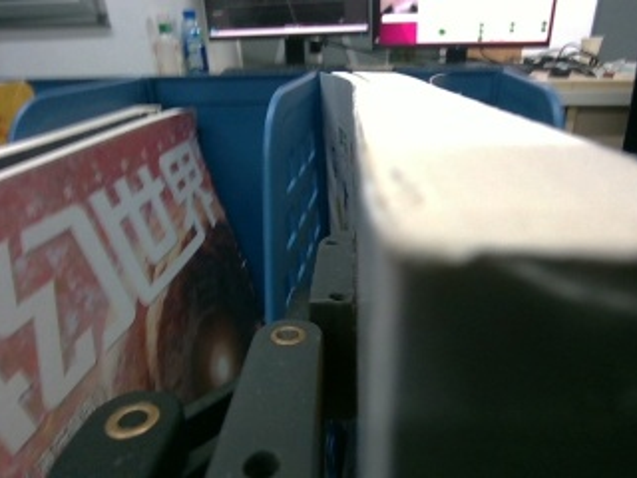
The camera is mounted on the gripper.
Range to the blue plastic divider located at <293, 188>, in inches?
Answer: about 6.1 in
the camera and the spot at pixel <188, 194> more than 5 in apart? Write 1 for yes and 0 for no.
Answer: 1
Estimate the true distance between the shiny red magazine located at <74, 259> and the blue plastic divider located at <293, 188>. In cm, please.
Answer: about 7.0 cm
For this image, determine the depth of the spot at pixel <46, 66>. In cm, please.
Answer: about 133.9 cm
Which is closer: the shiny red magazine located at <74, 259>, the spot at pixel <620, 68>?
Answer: the shiny red magazine located at <74, 259>
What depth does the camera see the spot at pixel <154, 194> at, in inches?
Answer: about 6.5 in
